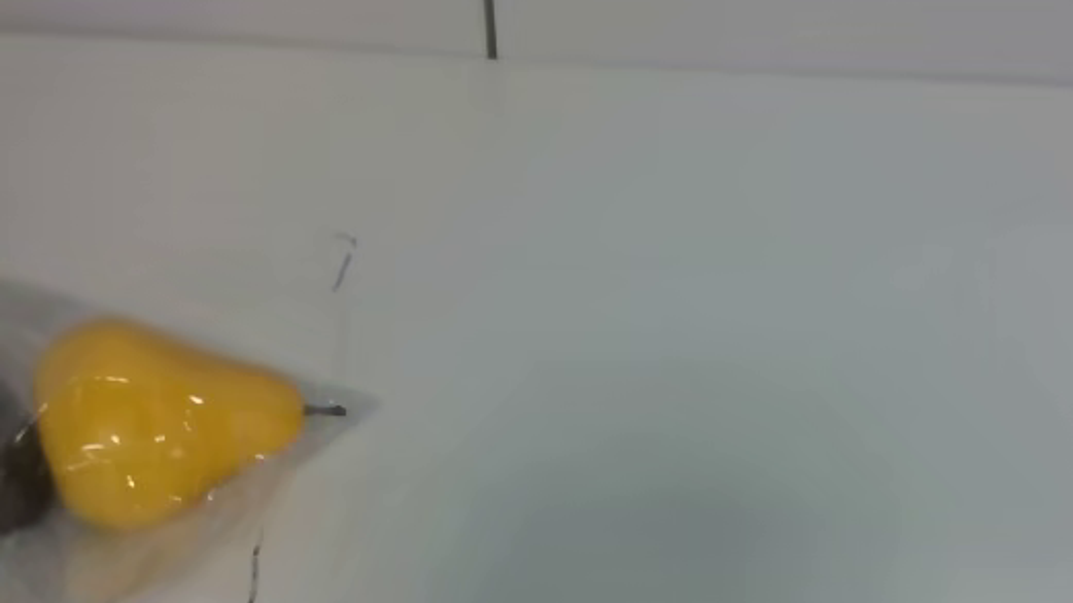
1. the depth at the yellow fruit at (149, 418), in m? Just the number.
0.447
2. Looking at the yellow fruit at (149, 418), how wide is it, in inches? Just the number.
2.9
